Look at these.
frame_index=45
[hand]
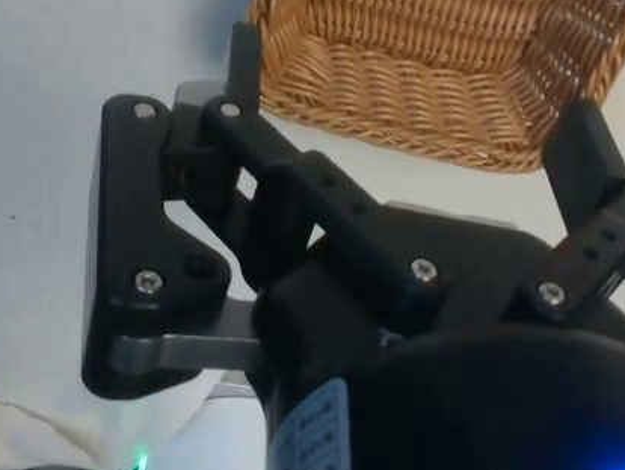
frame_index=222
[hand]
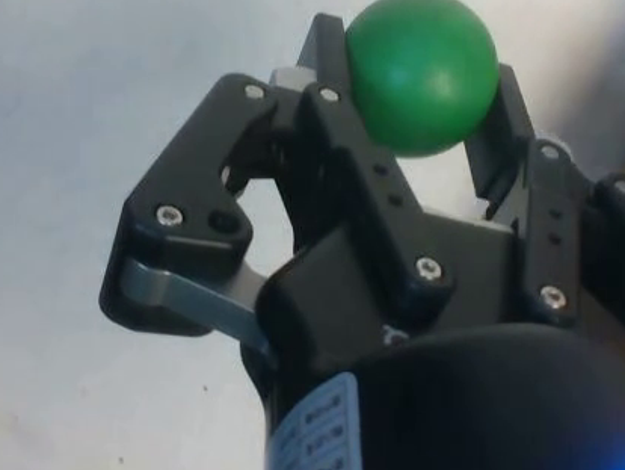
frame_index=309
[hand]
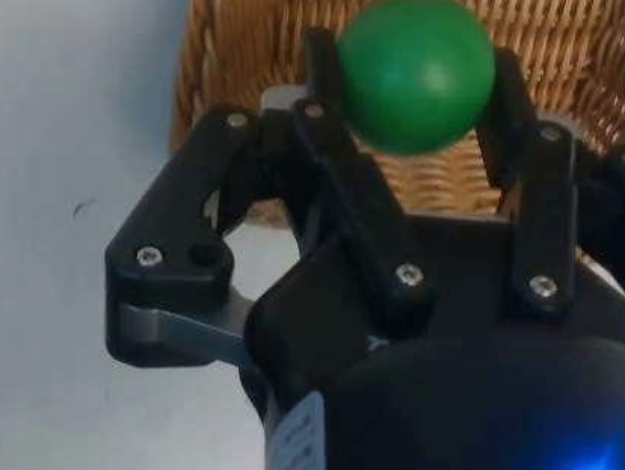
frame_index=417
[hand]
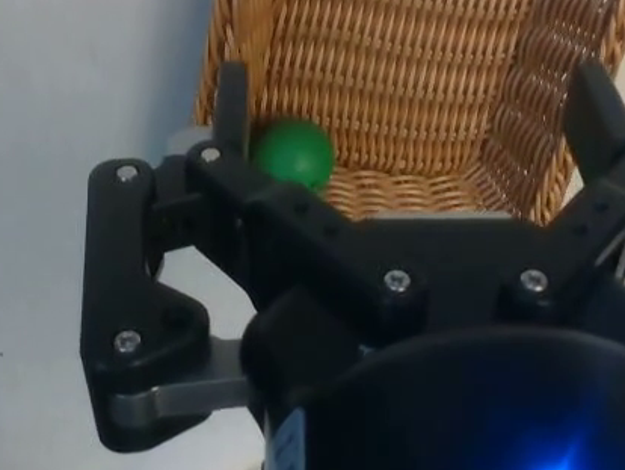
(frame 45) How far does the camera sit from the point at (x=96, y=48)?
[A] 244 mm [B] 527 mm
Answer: B
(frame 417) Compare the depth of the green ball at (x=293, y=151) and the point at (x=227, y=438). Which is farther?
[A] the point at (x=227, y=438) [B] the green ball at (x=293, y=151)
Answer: A
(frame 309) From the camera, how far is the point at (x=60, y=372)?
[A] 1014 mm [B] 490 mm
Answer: B
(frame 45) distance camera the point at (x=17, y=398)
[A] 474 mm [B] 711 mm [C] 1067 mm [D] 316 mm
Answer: B
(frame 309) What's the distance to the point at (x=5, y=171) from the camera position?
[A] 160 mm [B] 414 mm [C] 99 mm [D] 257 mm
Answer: B
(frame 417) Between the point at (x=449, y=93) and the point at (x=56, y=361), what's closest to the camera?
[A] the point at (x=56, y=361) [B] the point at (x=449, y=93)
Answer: B
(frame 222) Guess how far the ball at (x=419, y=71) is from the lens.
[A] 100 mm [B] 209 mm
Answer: B
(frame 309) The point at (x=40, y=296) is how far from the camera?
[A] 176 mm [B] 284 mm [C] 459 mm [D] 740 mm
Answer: C
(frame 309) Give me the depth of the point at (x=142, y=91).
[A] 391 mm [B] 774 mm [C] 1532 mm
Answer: A
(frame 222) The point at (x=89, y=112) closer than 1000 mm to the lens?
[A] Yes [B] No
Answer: A
